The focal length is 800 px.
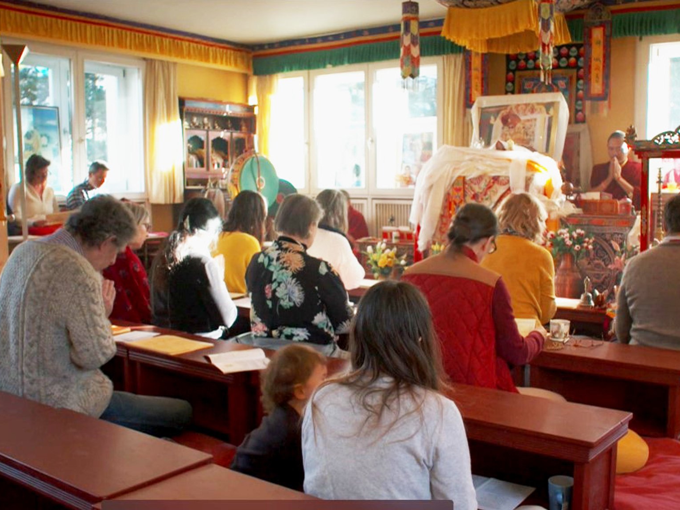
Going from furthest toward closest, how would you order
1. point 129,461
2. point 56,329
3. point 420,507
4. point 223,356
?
point 223,356 → point 56,329 → point 129,461 → point 420,507

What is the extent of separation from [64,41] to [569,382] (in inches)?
247

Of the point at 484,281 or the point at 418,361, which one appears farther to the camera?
the point at 484,281

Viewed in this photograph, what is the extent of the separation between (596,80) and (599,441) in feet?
19.9

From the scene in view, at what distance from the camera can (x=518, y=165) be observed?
221 inches

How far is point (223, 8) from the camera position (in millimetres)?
7979

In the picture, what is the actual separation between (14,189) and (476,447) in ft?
17.8

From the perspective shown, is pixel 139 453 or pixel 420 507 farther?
pixel 139 453

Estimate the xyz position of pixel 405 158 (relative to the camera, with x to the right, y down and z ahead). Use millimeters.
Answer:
(756, -1114, 9233)

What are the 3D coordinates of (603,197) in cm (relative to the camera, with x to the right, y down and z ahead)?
(207, -45, 627)

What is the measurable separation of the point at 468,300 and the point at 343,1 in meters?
5.75

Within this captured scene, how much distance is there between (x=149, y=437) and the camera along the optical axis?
2.20m

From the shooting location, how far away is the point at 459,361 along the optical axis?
2755 millimetres

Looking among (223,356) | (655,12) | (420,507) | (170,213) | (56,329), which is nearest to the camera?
(420,507)

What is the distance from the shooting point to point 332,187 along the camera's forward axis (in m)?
10.1

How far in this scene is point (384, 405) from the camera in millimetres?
1602

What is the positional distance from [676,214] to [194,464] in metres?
2.57

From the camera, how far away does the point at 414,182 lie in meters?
9.08

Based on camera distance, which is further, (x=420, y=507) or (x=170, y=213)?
(x=170, y=213)

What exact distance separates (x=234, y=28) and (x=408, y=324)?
26.4 ft

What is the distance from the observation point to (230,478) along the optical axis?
1941 millimetres

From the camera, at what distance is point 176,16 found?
27.5 feet

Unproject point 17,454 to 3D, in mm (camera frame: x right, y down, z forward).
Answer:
(-820, 509, 2041)
